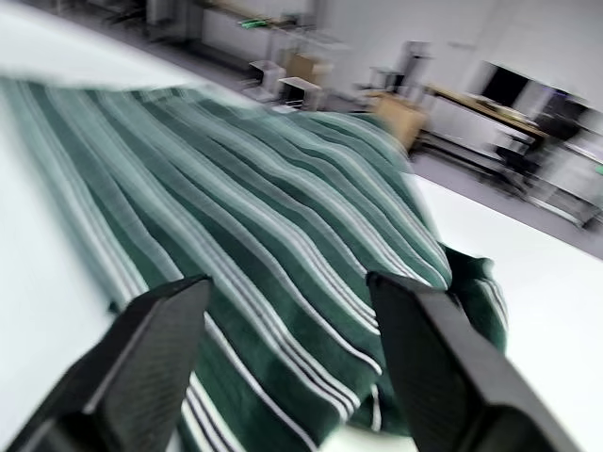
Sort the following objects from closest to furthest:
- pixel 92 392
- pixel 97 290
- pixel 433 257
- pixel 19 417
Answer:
pixel 92 392 → pixel 19 417 → pixel 97 290 → pixel 433 257

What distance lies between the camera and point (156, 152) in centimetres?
24.6

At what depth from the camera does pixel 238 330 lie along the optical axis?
155 mm

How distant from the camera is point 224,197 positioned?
214 mm

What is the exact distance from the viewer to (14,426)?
11.1 centimetres

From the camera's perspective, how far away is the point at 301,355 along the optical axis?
0.497ft

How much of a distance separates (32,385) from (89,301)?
0.143 feet

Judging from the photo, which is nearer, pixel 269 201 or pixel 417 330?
pixel 417 330

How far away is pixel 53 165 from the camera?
0.693 feet

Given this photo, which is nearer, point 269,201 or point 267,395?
point 267,395

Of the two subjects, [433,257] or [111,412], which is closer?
[111,412]

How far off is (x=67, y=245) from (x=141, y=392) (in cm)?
15.8

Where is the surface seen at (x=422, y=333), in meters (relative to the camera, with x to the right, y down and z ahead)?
(0.028, 0.021, 0.067)

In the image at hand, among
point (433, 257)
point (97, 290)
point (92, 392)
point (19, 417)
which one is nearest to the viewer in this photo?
point (92, 392)

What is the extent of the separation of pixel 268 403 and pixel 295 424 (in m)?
0.015

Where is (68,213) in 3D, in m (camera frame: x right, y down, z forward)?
(-0.154, -0.019, 0.187)

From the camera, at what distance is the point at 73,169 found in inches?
8.38

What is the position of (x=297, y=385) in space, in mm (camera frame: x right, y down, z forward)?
(-3, 71, 142)

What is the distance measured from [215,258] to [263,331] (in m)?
0.056

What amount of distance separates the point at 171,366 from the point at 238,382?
0.077m

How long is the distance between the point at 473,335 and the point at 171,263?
0.163 metres

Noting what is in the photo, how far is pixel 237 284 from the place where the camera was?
170 mm

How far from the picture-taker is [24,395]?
120mm
